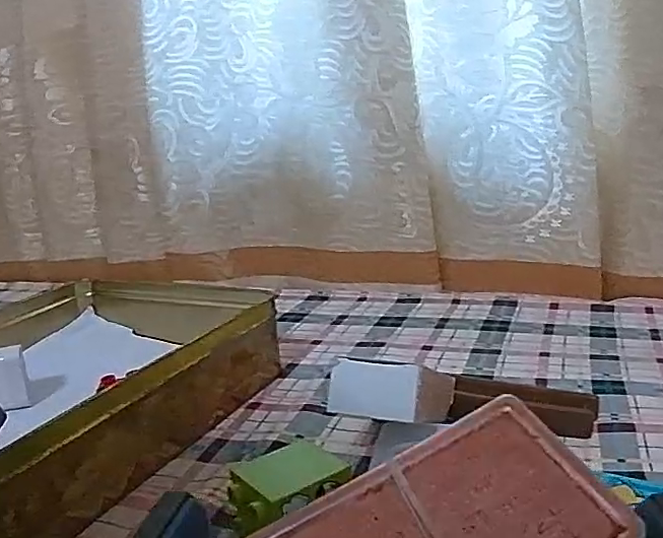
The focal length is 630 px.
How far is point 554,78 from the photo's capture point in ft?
1.553

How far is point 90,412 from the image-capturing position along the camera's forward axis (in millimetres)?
253

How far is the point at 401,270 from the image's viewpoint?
577 millimetres

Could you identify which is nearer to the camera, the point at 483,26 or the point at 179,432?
the point at 179,432

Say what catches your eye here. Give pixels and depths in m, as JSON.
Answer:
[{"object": "tray", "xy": [106, 444], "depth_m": 0.261}]

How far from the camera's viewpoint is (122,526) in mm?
247

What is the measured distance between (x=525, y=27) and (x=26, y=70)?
0.539 meters

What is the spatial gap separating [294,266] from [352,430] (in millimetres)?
311

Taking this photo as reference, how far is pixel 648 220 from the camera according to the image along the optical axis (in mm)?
489

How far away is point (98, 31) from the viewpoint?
585mm

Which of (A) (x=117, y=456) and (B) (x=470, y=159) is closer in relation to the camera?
(A) (x=117, y=456)

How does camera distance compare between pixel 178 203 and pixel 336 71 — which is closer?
pixel 336 71

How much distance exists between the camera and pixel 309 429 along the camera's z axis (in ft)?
1.065

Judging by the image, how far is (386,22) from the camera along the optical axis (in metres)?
0.504

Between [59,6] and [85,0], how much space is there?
50 mm

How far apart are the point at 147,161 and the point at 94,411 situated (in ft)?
1.353

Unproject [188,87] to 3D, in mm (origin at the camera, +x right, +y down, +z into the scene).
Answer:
(-142, -177, 582)

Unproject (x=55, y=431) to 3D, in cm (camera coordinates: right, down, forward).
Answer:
(-11.6, 6.4, 23.4)
